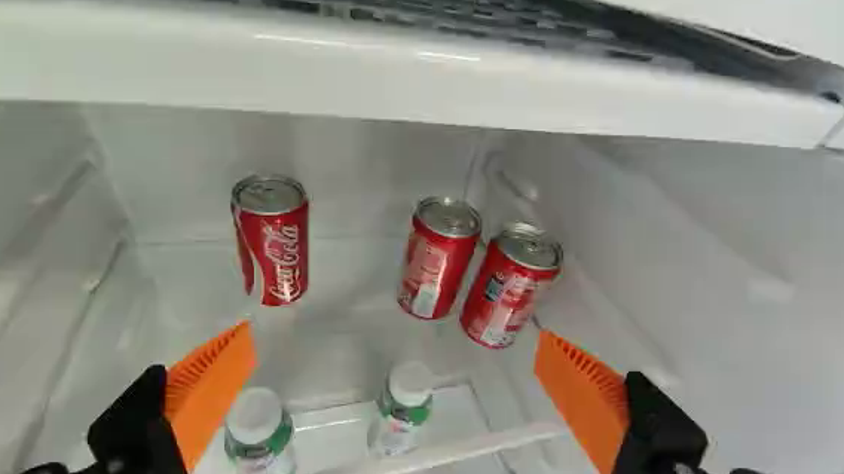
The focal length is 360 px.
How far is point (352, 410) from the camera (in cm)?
41.8
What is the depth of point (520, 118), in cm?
8.6
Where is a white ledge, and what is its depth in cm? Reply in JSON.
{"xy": [357, 64], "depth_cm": 6.9}
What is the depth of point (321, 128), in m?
0.35
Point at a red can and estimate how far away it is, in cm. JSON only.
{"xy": [269, 241], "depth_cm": 27.2}
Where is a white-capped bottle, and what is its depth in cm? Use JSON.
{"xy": [259, 434], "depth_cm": 27.1}
